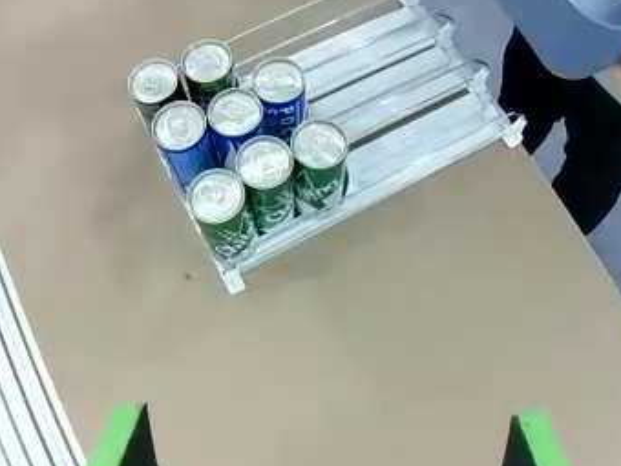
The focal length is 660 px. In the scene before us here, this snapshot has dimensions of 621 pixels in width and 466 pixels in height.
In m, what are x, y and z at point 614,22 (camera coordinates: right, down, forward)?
(0.284, -0.198, 0.549)

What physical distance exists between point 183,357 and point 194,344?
18 mm

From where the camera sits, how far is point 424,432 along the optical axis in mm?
640

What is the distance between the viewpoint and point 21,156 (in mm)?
748

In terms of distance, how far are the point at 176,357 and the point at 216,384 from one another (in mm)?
52

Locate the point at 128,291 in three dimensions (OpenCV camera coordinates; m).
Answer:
(-0.197, 0.063, 0.692)

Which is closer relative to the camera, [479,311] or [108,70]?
[479,311]

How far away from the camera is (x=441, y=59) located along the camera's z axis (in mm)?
773

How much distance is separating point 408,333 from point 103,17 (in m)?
0.560

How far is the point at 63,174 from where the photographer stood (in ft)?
2.423

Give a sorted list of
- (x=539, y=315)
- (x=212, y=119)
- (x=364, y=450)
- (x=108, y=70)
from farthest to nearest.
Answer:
(x=108, y=70) > (x=539, y=315) > (x=364, y=450) > (x=212, y=119)

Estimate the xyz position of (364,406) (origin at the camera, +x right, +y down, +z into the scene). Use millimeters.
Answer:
(55, 176, 650)

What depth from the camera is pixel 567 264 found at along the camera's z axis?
2.282 feet

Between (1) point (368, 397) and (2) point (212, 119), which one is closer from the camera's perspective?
(2) point (212, 119)

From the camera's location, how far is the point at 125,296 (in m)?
0.690

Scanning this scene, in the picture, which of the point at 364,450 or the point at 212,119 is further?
the point at 364,450

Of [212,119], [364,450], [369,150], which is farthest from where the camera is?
[369,150]

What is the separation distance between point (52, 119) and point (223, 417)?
0.417 meters

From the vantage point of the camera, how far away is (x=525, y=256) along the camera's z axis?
699mm

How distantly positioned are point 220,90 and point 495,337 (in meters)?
0.386

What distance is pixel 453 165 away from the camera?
28.94 inches

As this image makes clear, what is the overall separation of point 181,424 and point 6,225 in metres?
0.314

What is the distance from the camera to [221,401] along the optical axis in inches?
25.73
